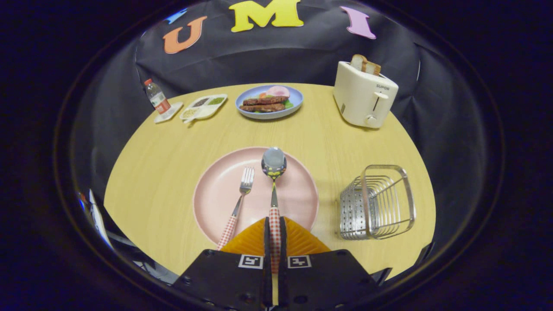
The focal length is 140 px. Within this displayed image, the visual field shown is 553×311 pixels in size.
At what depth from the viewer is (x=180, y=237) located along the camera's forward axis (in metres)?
0.156

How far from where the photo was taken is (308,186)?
0.213 metres

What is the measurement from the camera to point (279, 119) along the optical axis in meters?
0.355

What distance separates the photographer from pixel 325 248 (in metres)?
0.074

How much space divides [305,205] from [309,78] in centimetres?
66.5

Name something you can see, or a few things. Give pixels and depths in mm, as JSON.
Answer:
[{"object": "table", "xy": [164, 147], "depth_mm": 303}]

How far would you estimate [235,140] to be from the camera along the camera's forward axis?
0.307 meters

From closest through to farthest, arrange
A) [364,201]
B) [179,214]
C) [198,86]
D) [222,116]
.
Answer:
[364,201]
[179,214]
[222,116]
[198,86]

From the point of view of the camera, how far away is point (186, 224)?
0.578ft

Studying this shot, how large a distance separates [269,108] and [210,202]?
0.276 metres

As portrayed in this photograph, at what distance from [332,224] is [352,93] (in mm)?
319

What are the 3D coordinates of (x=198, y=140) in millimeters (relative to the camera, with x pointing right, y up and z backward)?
(-214, 54, -313)

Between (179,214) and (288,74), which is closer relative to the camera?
(179,214)

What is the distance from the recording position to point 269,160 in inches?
7.22

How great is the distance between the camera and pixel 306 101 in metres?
0.413

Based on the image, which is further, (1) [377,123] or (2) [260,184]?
(1) [377,123]

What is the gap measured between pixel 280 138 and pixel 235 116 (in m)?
0.164

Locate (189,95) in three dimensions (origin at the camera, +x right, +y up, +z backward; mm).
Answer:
(-449, 356, -510)
